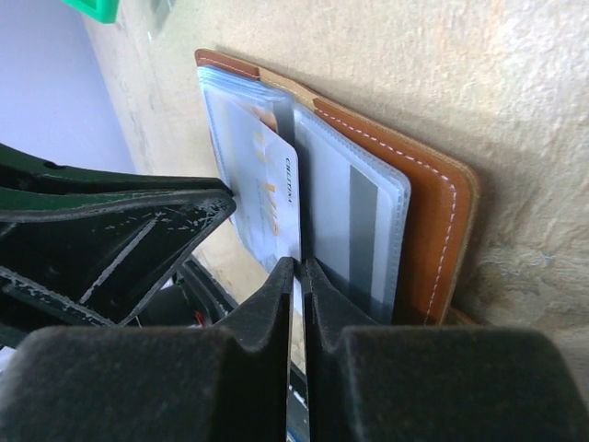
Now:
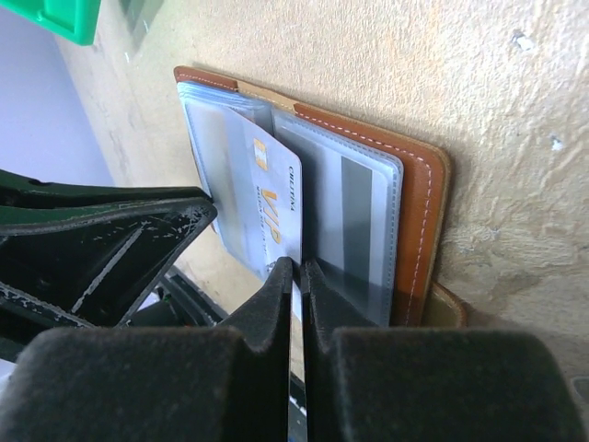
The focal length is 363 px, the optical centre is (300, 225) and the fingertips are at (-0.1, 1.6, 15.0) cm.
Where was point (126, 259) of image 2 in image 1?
[138, 250]
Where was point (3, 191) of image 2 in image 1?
[15, 173]
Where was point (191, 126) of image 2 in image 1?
[210, 114]
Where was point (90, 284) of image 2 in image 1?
[100, 276]
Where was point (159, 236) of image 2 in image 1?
[174, 228]
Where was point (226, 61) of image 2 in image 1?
[251, 45]
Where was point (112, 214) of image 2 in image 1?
[125, 203]
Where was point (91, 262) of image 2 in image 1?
[103, 252]
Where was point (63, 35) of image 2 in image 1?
[85, 11]
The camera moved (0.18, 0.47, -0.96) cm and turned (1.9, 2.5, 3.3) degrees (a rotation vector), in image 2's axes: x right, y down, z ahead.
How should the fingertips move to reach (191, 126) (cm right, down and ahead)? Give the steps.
In image 1: (210, 114)
Lens distortion: small
With the camera's turn undone = (210, 114) rotated by (-1.9, -2.5, -3.3) degrees = (188, 132)
Shift in y = 132 - 126 = 6 px, too small to triangulate
Estimated depth ≈ 18.0 cm
Right of the camera = (x - centre x) * depth / focal length = (191 - 300) * 18.0 / 363 = -5.4 cm
Down from the camera = (y - centre y) * depth / focal length = (126 - 225) * 18.0 / 363 = -4.9 cm
Offset = (right, down, depth) - fingertips = (-5.4, -4.9, 18.0) - (-0.1, 1.6, 15.0) = (-5.3, -6.5, 3.0) cm
Is that point where the fingertips would close? no
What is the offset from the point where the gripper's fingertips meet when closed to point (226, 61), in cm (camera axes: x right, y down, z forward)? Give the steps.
In image 1: (251, 45)
Lens distortion: small
With the camera's turn undone = (251, 45) rotated by (-1.9, -2.5, -3.3) degrees = (226, 62)
Shift in y = 62 - 61 = 1 px, too small to triangulate
Estimated depth ≈ 15.6 cm
Right of the camera = (x - centre x) * depth / focal length = (226 - 300) * 15.6 / 363 = -3.2 cm
Down from the camera = (y - centre y) * depth / focal length = (61 - 225) * 15.6 / 363 = -7.0 cm
Offset = (right, down, depth) - fingertips = (-3.2, -7.0, 15.6) - (-0.1, 1.6, 15.0) = (-3.1, -8.6, 0.6) cm
Is that point where the fingertips would close? no
